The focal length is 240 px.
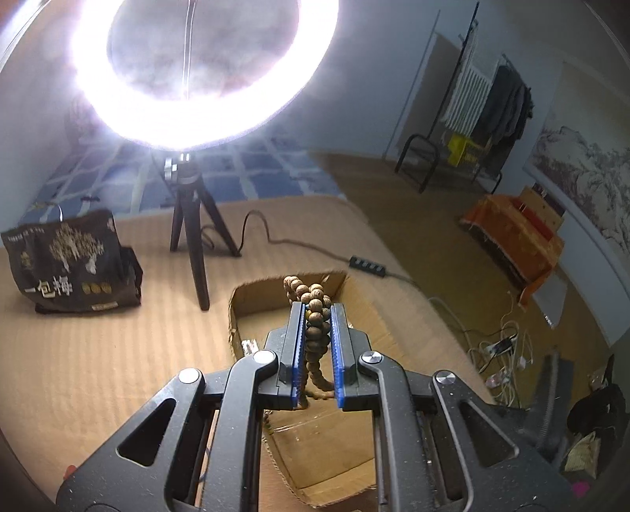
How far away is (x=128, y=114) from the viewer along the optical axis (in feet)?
0.506

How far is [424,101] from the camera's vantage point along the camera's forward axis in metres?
1.690

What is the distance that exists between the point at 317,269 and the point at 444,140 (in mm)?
2046

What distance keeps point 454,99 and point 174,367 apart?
2.003m

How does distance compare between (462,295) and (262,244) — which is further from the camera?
(462,295)

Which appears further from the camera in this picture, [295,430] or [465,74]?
[465,74]

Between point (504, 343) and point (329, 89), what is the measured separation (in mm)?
1748

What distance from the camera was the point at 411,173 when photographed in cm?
186.0

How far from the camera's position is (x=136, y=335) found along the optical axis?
24.1cm

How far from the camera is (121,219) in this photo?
0.374 meters

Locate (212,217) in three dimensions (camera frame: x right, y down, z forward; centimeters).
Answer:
(-14.2, -4.1, 31.1)

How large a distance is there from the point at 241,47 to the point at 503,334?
126.8cm

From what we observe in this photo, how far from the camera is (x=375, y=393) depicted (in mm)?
66

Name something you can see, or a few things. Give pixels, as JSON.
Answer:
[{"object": "long wooden bead necklace", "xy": [315, 335]}]

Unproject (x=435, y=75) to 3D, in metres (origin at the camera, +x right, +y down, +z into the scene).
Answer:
(1.039, -1.490, 1.512)

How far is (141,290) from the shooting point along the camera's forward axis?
0.290 m

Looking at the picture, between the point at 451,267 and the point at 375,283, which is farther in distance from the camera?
the point at 451,267

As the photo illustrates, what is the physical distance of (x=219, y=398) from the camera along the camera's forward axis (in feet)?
0.209
